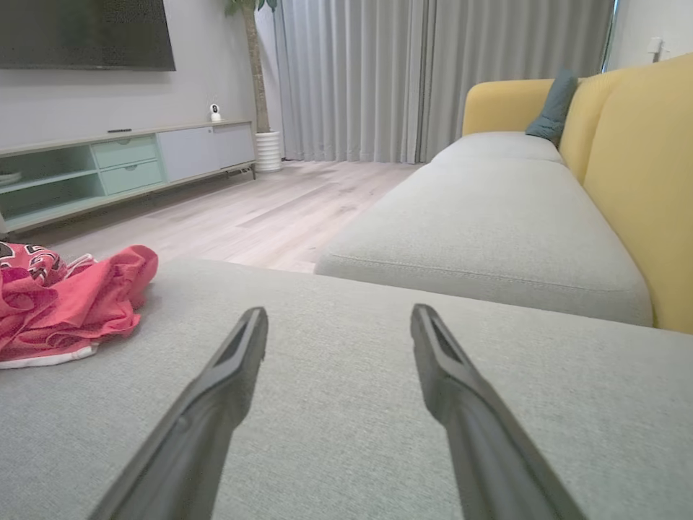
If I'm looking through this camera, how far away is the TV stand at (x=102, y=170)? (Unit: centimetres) 201.9 cm
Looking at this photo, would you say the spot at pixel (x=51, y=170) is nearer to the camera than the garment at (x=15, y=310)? no
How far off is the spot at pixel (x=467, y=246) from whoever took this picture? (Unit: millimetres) 632 mm
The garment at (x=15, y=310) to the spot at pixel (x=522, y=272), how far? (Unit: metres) 0.649 m
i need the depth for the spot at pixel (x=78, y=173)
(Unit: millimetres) 1929 mm
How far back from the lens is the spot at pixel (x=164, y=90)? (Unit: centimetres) 275.6 cm
